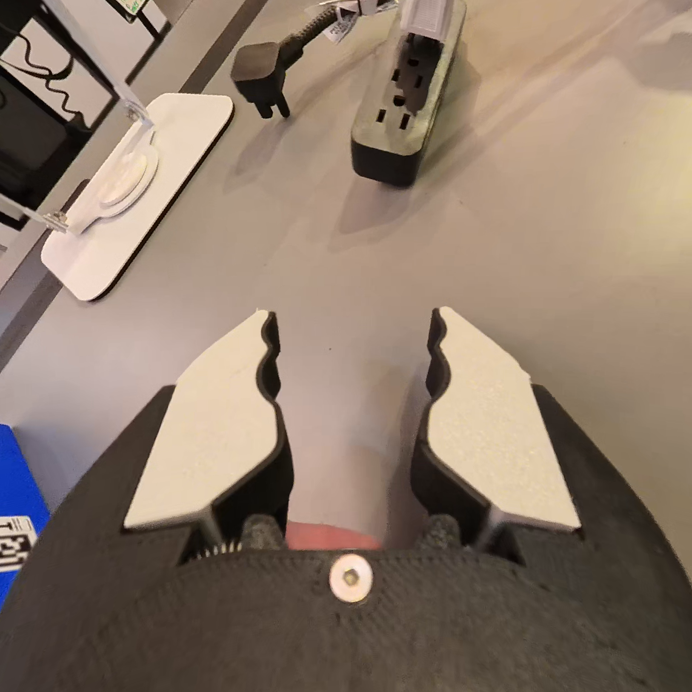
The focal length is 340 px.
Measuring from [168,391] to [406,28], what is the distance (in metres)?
0.221

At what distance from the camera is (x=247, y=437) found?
0.076 meters

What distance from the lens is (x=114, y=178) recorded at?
0.336 m

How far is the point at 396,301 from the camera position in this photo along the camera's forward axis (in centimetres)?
17.4

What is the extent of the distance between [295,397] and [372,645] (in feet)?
0.460

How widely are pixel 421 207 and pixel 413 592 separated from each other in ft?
0.593

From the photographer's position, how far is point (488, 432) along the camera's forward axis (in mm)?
75

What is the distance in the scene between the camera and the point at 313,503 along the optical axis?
15.7 centimetres

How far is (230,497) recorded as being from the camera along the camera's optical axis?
6.4 cm

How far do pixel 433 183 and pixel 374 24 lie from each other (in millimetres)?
178

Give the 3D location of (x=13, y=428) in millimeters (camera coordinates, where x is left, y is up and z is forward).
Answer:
(266, -66, 284)

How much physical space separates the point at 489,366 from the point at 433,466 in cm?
3.9

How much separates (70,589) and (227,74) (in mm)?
428

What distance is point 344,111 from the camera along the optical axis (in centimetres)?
24.3

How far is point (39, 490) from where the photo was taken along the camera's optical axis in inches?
9.60

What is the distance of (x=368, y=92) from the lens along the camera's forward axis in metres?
0.183

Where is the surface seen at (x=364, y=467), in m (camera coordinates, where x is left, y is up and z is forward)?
(-0.009, -0.054, 0.153)

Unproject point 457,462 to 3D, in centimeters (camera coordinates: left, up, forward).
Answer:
(-2.3, -2.3, 6.9)
